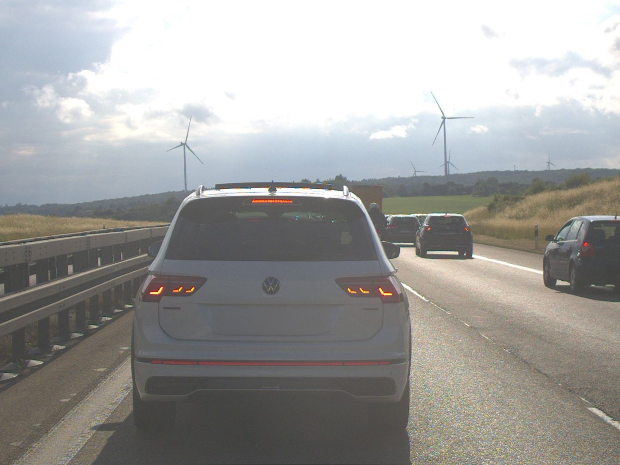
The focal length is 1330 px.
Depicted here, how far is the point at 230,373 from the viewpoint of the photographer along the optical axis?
786 cm

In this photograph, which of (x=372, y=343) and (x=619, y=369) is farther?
(x=619, y=369)

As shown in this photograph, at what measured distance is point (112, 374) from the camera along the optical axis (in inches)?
473

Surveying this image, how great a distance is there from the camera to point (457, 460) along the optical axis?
8083 millimetres

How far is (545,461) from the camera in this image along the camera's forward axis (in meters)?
8.08

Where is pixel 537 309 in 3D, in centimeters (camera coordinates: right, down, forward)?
(340, 114, 1988)

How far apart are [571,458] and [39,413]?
13.1ft

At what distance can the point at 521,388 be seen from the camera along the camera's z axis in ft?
36.7

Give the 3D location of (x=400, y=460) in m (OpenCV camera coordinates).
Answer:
(0.55, 1.37, 8.07)

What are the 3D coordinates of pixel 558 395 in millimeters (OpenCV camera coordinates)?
(2025, 1316, 10840)

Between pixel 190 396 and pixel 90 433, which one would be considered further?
pixel 90 433

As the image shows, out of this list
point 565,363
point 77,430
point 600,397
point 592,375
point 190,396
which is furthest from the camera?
point 565,363

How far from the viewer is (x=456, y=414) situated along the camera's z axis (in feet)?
32.3

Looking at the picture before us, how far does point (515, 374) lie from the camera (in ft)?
39.7

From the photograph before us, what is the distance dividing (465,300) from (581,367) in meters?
9.06

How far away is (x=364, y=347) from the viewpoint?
314 inches

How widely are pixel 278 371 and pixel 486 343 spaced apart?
292 inches

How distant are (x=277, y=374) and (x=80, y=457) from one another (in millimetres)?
1350

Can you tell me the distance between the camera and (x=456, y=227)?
43810mm

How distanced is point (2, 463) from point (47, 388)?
131 inches

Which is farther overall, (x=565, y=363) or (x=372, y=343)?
(x=565, y=363)

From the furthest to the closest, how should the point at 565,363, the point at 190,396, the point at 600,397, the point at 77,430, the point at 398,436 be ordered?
the point at 565,363
the point at 600,397
the point at 77,430
the point at 398,436
the point at 190,396

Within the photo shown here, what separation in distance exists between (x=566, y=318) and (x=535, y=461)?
35.1ft
